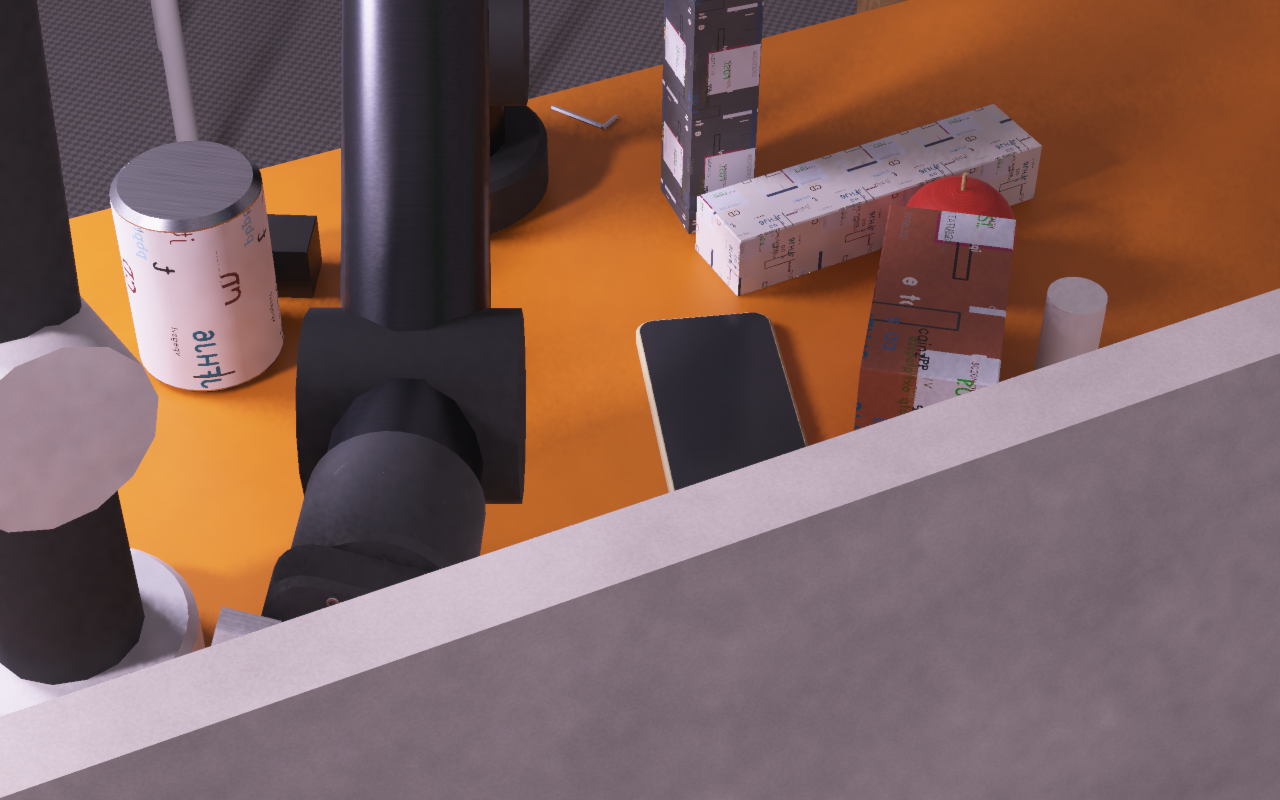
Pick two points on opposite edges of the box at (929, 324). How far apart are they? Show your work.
Actual size ≈ 6.4 cm
Endpoints: (869, 317), (1003, 333)
Size in pixels = √((1003 - 869)² + (333 - 317)²) = 135 px
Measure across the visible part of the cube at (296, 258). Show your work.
Actual size ≈ 4.4 cm
Endpoints: (292, 215), (301, 297)
Size in pixels = √((301 - 292)² + (297 - 215)²) = 82 px
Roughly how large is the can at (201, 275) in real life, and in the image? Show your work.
Actual size ≈ 12.7 cm
Endpoints: (176, 142), (224, 389)
Size in pixels = √((224 - 176)² + (389 - 142)²) = 252 px
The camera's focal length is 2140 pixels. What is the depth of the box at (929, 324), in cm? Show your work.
Distance from the camera = focal length · actual size / size in pixels = 2140 · 6.4 / 135 = 101.5 cm
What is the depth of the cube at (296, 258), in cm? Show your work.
Distance from the camera = focal length · actual size / size in pixels = 2140 · 4.4 / 82 = 114.8 cm
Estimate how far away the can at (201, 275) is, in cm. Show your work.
Distance from the camera = focal length · actual size / size in pixels = 2140 · 12.7 / 252 = 107.8 cm
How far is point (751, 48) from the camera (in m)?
1.130
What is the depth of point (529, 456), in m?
1.062
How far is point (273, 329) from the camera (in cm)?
109.8
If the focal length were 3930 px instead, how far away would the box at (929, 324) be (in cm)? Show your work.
Distance from the camera = focal length · actual size / size in pixels = 3930 · 6.4 / 135 = 186.3 cm
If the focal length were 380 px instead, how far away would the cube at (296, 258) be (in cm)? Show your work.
Distance from the camera = focal length · actual size / size in pixels = 380 · 4.4 / 82 = 20.4 cm
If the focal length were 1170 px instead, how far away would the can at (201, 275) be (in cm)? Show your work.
Distance from the camera = focal length · actual size / size in pixels = 1170 · 12.7 / 252 = 59.0 cm
